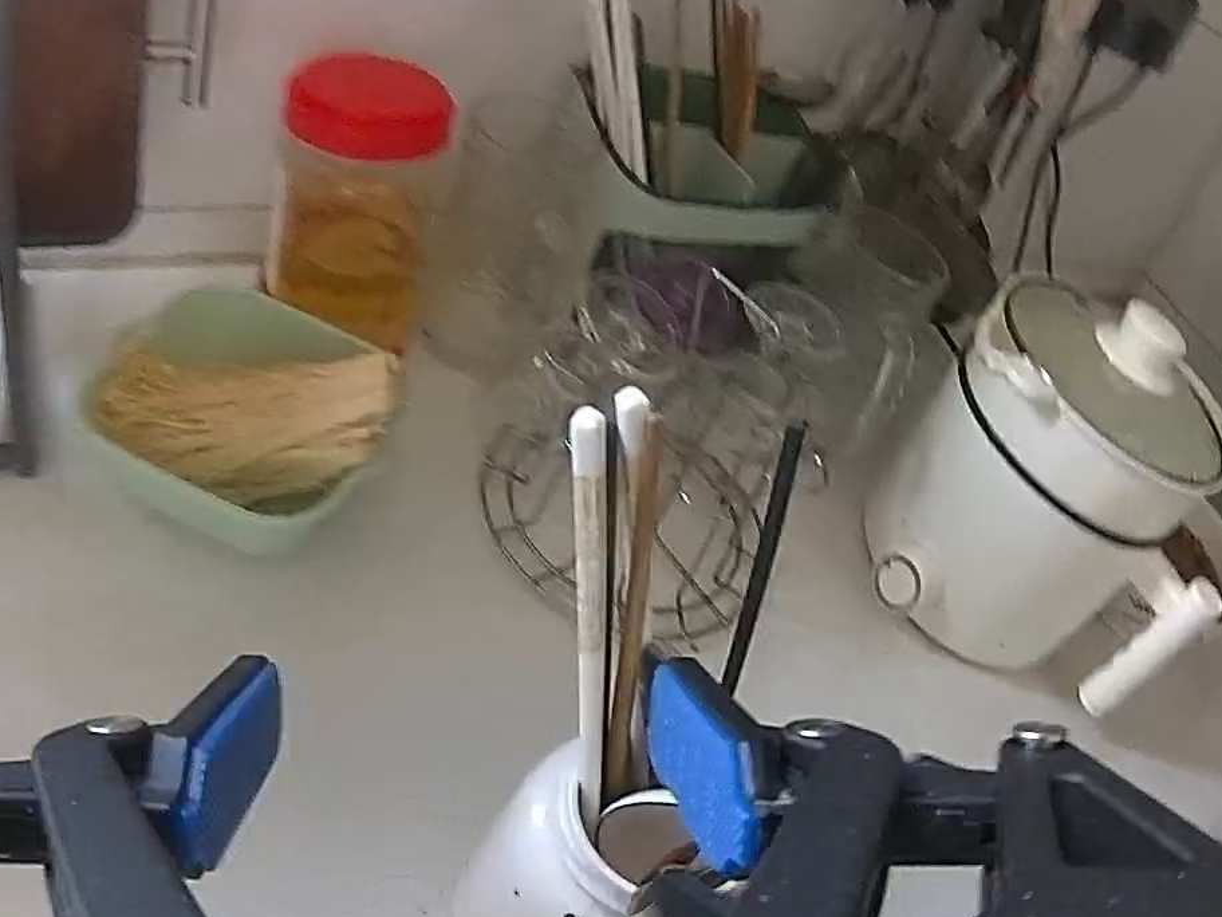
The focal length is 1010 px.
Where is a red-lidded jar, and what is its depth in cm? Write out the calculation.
Location: (358, 195)
Endpoints: (280, 193), (433, 210)
Apparent size = sqrt((433 - 280)^2 + (210 - 193)^2) = 154 px
Actual size ≈ 8.4 cm
Distance from the camera = focal length * actual size / apparent size = 1010 * 8.4 / 154 = 55.1 cm
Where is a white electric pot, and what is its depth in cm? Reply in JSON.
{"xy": [1061, 476], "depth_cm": 45.5}
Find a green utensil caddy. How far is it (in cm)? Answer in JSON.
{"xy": [713, 168], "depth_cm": 59.1}
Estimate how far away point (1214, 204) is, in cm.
89.5
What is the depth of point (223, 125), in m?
0.567
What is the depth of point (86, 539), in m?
0.470
